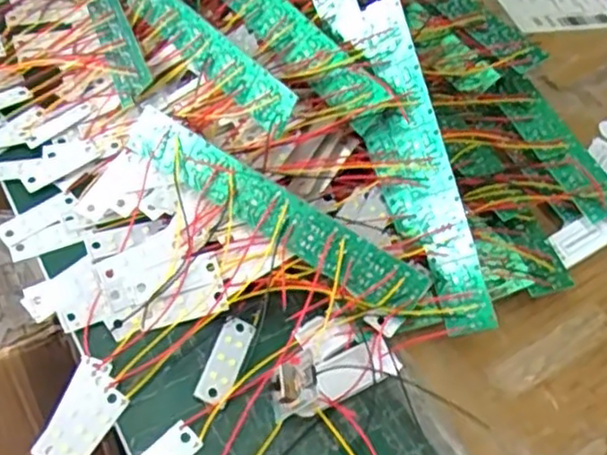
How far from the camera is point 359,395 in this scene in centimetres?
33.2

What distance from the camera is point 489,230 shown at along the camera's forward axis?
0.373 meters

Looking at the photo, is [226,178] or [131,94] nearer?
[226,178]

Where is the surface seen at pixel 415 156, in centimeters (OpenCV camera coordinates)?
(5.7, -3.6, 34.0)

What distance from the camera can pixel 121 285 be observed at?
34.1cm

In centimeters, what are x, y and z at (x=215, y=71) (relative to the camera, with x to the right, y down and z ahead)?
(-5.0, -8.8, 37.4)

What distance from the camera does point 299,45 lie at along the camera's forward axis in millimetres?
371

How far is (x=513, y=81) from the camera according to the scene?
0.407 metres

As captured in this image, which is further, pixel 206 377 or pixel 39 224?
pixel 39 224

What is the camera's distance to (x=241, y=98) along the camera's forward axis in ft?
1.191

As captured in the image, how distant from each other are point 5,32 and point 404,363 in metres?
0.343

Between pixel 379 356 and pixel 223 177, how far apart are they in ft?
0.394

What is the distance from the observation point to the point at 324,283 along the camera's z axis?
0.340 m

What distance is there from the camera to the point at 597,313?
370mm

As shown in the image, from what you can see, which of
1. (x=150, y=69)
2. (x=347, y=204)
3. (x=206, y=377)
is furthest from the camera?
(x=150, y=69)

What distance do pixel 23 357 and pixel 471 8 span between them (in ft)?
1.465

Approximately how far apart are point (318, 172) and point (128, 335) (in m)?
0.129

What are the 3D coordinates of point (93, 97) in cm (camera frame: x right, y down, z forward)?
(-13.0, -8.1, 40.9)

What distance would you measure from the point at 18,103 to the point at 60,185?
7.5 cm

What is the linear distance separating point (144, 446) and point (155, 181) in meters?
0.137

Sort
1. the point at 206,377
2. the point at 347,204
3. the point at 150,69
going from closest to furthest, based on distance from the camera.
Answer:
the point at 206,377 < the point at 347,204 < the point at 150,69

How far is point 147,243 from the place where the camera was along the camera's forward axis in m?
0.353

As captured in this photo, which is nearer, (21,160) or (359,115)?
(359,115)
